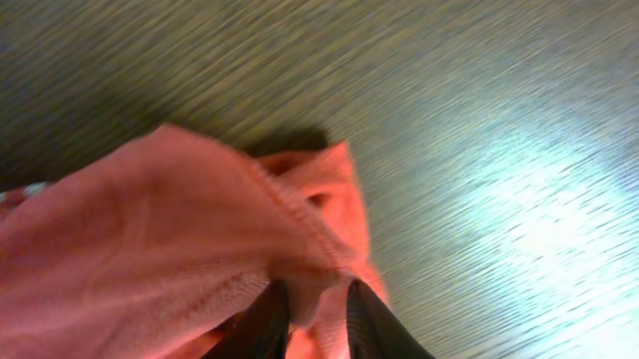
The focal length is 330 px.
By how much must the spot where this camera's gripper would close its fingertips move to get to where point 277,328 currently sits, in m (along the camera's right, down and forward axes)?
(-0.009, -0.001, -0.023)

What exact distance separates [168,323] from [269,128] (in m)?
0.084

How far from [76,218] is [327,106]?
0.342 feet

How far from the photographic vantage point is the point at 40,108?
0.402 feet

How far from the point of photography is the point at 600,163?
140 mm

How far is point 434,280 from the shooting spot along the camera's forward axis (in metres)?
0.154

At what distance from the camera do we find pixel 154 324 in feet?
0.401

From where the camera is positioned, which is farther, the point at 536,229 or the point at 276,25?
the point at 536,229

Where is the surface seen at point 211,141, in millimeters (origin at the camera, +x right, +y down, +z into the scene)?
(-42, -15, 129)

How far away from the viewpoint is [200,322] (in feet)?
0.390

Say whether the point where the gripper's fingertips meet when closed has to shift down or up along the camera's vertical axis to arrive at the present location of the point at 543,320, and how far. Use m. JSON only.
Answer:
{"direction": "down", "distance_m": 0.039}

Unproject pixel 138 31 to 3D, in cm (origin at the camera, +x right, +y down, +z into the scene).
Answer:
(-6.5, -5.3, 11.7)

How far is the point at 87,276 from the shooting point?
12.3 centimetres

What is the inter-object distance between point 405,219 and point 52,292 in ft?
0.477

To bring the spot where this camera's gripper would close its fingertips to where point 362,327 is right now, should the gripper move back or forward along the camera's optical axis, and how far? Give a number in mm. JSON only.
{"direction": "back", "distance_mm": 25}

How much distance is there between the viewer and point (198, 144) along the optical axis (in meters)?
0.119

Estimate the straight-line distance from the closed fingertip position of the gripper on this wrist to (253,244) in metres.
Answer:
0.033

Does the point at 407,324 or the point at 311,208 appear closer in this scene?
the point at 311,208

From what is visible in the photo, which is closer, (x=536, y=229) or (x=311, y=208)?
(x=311, y=208)

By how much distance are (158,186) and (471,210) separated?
13.1cm

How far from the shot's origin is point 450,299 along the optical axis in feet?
0.519

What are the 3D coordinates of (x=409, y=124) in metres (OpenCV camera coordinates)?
(0.038, -0.022, 0.132)

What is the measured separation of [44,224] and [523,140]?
0.193 metres

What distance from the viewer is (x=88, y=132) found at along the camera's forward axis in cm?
12.6

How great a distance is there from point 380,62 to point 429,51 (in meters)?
0.019
